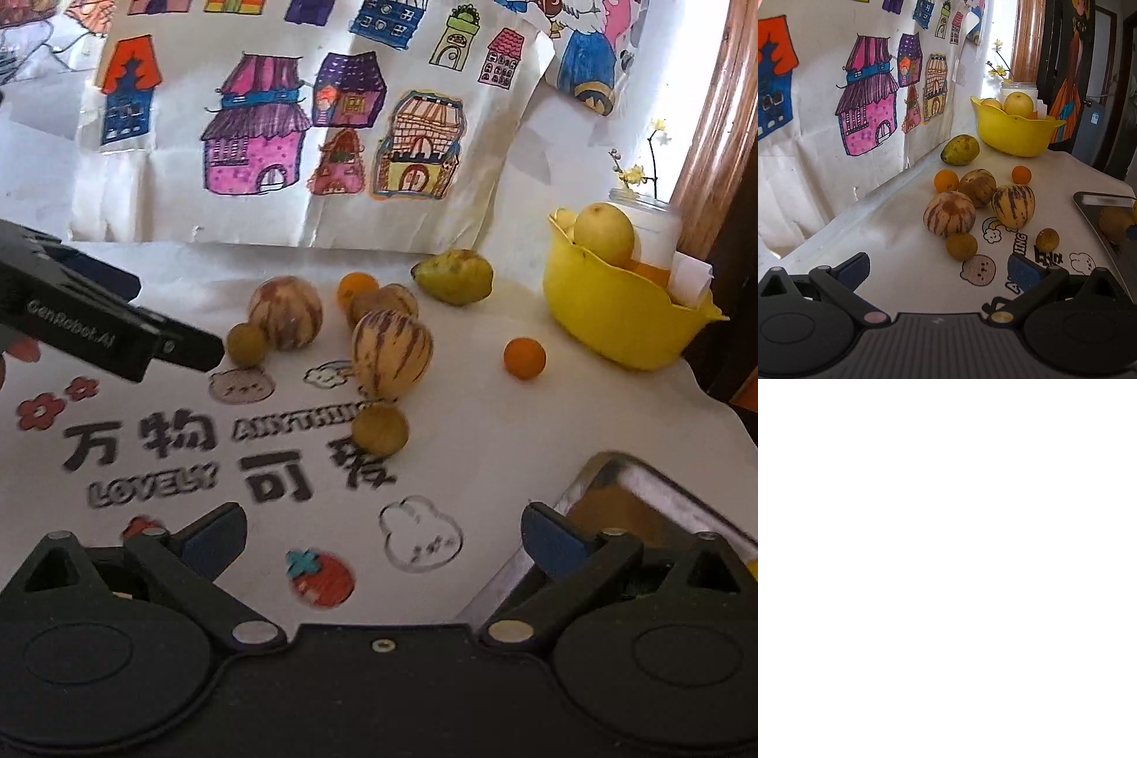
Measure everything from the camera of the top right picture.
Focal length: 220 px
From this vantage point, how far off is pixel x=800, y=143?
=> Looks like 0.125 m.
Farther one, the small round olive-brown fruit located at x=962, y=246 or pixel x=1013, y=308?
=> Looks like the small round olive-brown fruit located at x=962, y=246.
Give me the range from the camera to pixel x=951, y=22.
=> It's 0.261 m away.
Who's farther from the camera here, pixel x=931, y=138 or pixel x=881, y=302?
=> The farther one is pixel x=931, y=138.
How far off is pixel x=889, y=109 from whoever took this picture?
=> I'd estimate 0.205 m.
Next, the distance between the small round olive-brown fruit located at x=962, y=246 and pixel x=800, y=143.
=> Roughly 0.158 m in a straight line.
Measure how far pixel x=1013, y=308 and pixel x=951, y=22 are from each other.
=> approx 0.359 m
